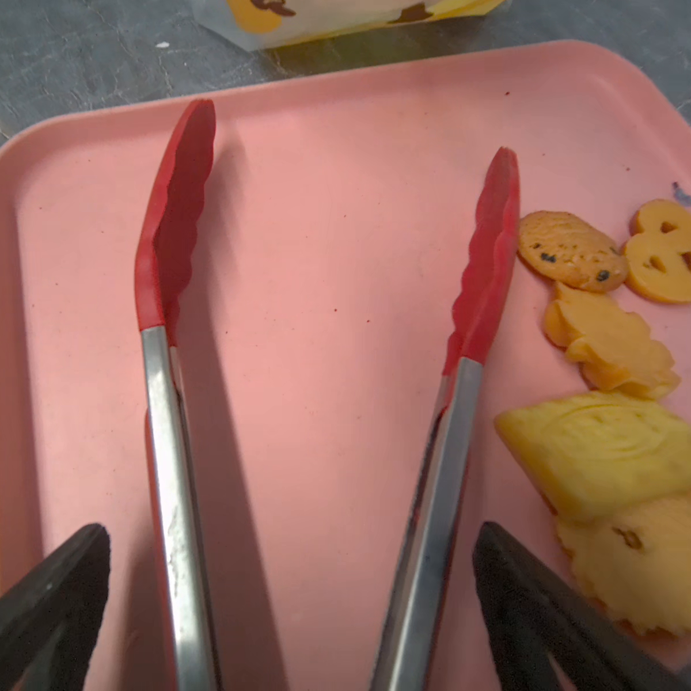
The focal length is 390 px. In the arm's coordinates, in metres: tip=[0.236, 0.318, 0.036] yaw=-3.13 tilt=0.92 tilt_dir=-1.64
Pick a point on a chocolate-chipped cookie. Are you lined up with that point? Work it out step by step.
Chocolate-chipped cookie: pixel (568, 250)
Going straight down, the gripper lands at: (286, 552)
Error right in the image ≈ 0.104 m
Error up in the image ≈ 0.095 m
Image right, in the arm's axes = (cos(yaw), sin(yaw)) = (cos(-3.13), sin(-3.13)) = (-1.000, -0.012)
Image up, in the arm's axes = (-sin(yaw), cos(yaw)) = (0.012, -1.000)
Move = error right × image right + error up × image up = 0.104 × (-1.000, -0.012) + 0.095 × (0.012, -1.000) = (-0.103, -0.096) m
Target = tip + move = (0.236, 0.318) + (-0.103, -0.096) = (0.133, 0.222) m
Distance to move = √((-0.103)² + (-0.096)²) = 0.141 m
Lined up (within 0.02 m)? 0.141 ≥ 0.02, so no
